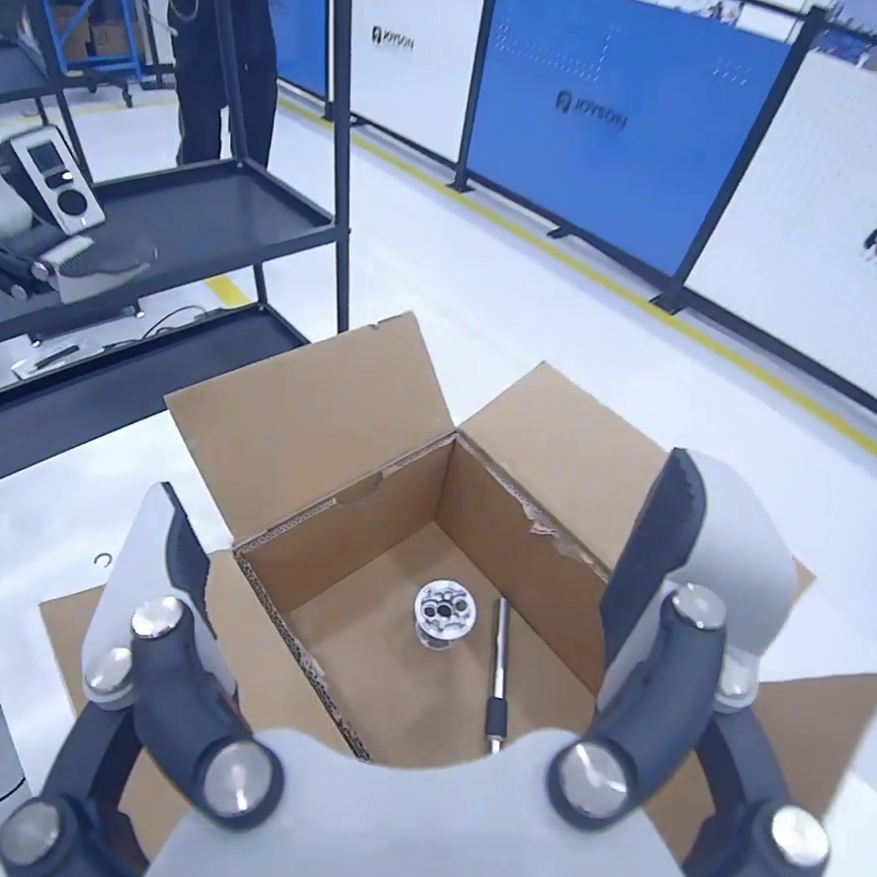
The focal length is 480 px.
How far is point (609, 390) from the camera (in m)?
1.72
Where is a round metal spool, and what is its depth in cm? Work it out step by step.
Location: (443, 611)
Endpoints: (414, 618), (477, 609)
Apparent size = √((477 − 414)² + (618 − 609)²) = 64 px
Physical size ≈ 5.8 cm
Depth = focal length × physical size / apparent size = 480 × 5.8 / 64 = 43.5 cm
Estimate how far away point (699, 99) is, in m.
1.71
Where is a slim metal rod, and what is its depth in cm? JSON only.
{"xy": [497, 661], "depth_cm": 46.0}
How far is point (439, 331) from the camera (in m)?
1.79
